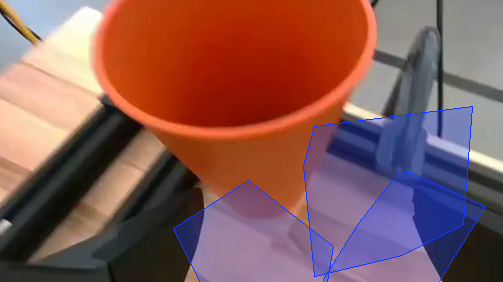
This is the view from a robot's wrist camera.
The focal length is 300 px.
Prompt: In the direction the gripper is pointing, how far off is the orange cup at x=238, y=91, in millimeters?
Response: Something like 55 millimeters.

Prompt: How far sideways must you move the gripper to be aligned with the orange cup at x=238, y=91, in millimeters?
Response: Something like 33 millimeters left.

